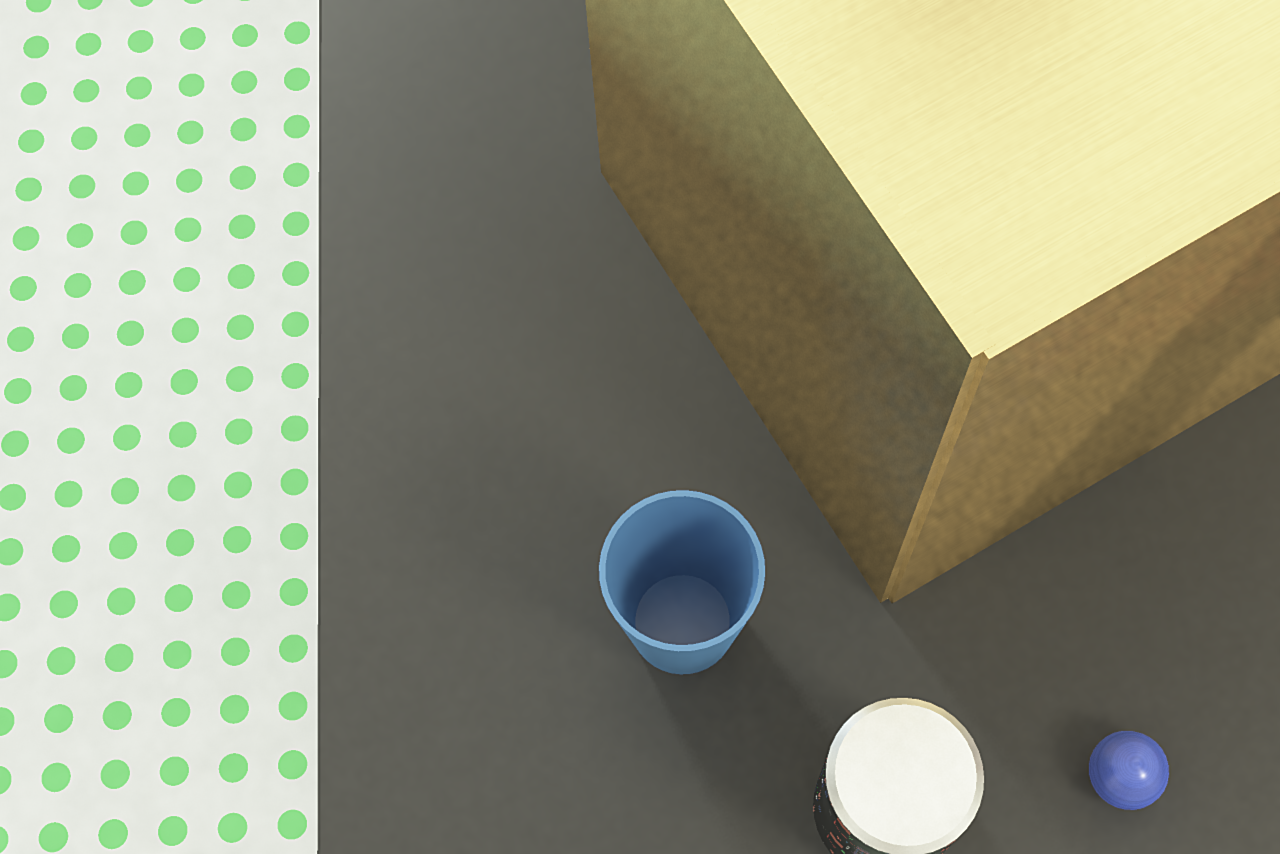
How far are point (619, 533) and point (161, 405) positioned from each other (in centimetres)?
119.5

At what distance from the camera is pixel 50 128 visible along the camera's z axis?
7.186ft

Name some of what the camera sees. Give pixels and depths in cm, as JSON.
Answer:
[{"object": "ball", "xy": [1128, 770], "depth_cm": 101.5}]

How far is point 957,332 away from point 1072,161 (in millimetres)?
83

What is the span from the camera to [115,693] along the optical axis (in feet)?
6.520

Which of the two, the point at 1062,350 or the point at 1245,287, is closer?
the point at 1062,350

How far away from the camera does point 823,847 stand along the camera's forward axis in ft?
3.426

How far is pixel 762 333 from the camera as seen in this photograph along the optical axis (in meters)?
1.013

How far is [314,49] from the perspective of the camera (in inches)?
87.19

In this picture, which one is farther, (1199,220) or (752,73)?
(752,73)

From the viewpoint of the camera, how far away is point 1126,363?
0.874m

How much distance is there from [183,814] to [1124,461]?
3.805 feet

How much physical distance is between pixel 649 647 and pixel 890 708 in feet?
0.392

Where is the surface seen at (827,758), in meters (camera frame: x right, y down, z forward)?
(0.088, 0.156, 0.953)

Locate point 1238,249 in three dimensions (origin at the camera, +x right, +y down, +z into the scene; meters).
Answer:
(0.237, -0.070, 0.801)

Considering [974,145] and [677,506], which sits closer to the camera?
[974,145]

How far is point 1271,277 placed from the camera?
0.883m

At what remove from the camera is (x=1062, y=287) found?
2.442 feet
